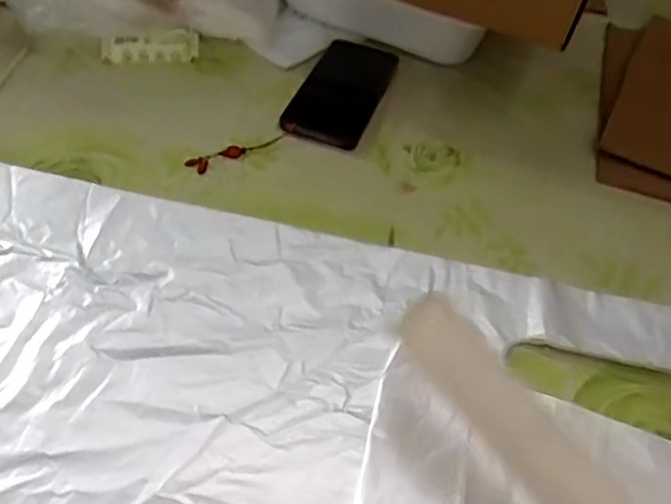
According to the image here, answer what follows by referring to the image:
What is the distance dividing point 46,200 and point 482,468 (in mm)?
387

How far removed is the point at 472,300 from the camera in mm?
490

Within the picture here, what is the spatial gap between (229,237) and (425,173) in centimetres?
19.5

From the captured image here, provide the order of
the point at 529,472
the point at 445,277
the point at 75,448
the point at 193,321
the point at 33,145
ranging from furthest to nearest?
the point at 33,145, the point at 445,277, the point at 193,321, the point at 75,448, the point at 529,472

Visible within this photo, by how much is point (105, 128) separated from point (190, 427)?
1.019ft

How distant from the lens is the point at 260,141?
58.7cm

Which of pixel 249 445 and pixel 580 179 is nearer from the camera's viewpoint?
pixel 249 445

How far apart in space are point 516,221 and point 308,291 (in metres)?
0.20

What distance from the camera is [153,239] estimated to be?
49.9cm

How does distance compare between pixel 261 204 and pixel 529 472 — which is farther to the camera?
pixel 261 204

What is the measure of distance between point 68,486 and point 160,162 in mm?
288

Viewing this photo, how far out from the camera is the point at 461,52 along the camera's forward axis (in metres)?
0.70

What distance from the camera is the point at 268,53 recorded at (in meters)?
0.67

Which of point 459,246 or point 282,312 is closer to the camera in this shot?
point 282,312

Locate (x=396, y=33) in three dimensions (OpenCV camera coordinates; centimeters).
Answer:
(6.7, -24.0, 70.6)

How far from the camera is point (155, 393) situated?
1.381ft

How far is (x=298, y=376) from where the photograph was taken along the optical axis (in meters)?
0.44

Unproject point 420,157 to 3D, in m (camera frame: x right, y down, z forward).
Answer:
(0.080, -0.088, 0.601)

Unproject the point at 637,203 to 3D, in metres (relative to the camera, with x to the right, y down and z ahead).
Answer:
(0.268, -0.043, 0.571)

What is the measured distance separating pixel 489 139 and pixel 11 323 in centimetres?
44.4

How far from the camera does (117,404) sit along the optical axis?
0.41 meters

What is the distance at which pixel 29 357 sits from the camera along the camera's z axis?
427mm

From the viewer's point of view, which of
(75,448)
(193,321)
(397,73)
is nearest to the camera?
(75,448)
